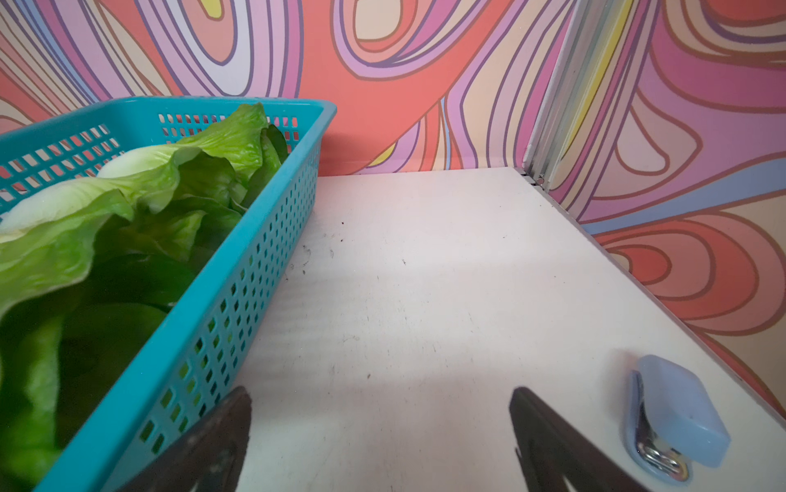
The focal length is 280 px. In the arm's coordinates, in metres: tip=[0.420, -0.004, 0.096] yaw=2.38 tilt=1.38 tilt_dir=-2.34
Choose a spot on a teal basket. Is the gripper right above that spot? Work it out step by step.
Teal basket: pixel (140, 427)
Spot straight below the gripper: (378, 481)
Offset right in the picture ≈ -0.067 m
Offset up in the picture ≈ -0.014 m, ignoring height (the point only appears above the landing spot because of the viewpoint)
Picture right, in the arm's axes = (cos(yaw), sin(yaw)) = (cos(2.38), sin(2.38)) = (-0.724, 0.690)
Picture up, in the arm's axes = (-sin(yaw), cos(yaw)) = (-0.690, -0.724)
Move = offset right × picture right + offset up × picture up = -0.067 × (-0.724, 0.690) + (-0.014) × (-0.690, -0.724) = (0.058, -0.036) m
Target = tip + move = (0.420, -0.004) + (0.058, -0.036) = (0.478, -0.040) m
Distance to move = √(0.058² + (-0.036)²) = 0.068 m
Lined up (within 0.02 m)? 0.068 ≥ 0.02, so no
